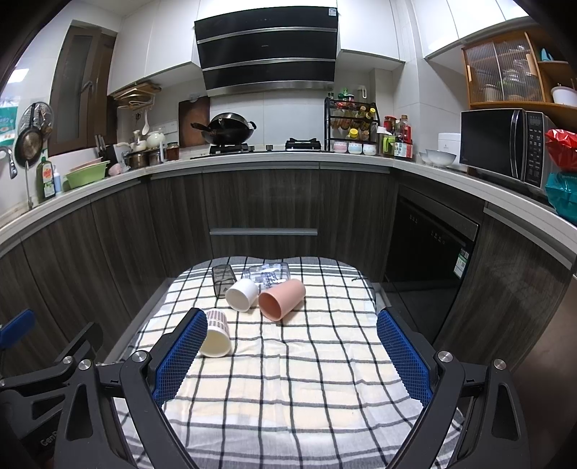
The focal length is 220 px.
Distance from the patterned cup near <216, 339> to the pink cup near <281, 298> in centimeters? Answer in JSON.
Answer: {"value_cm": 16.7}
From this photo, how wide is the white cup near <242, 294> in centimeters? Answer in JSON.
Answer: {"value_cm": 8.7}
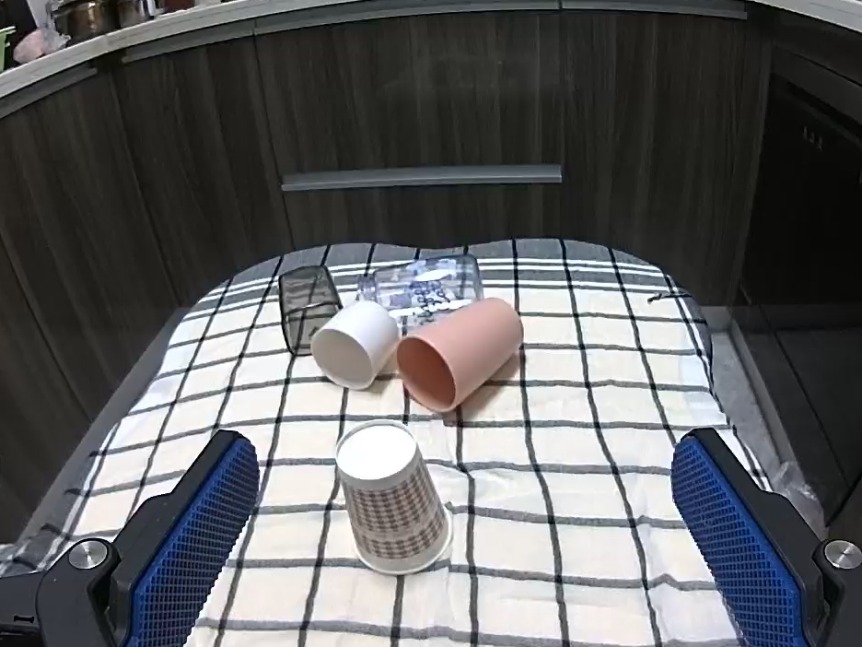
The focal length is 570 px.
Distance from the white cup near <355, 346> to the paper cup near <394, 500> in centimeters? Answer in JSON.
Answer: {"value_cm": 19.5}
